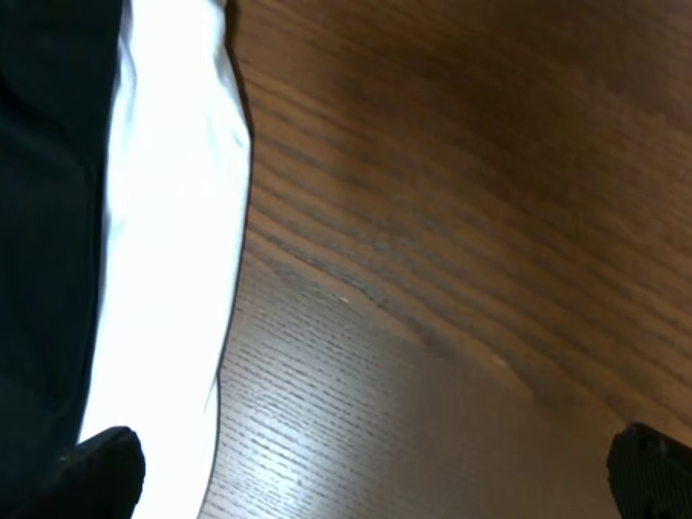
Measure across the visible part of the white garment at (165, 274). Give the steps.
Actual size ≈ 5.8 cm
Edge pixels: (105, 268), (234, 281)
Size in the image = sqrt((234 - 105)^2 + (281 - 268)^2) = 130 px
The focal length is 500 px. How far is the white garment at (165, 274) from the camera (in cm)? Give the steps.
Distance from the camera = focal length * actual size / size in the image = 500 * 5.8 / 130 = 22.3 cm
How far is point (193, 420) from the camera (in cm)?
23.8
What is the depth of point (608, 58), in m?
0.222
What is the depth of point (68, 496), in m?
0.073
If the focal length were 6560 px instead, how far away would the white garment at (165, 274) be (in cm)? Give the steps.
Distance from the camera = focal length * actual size / size in the image = 6560 * 5.8 / 130 = 292.7 cm
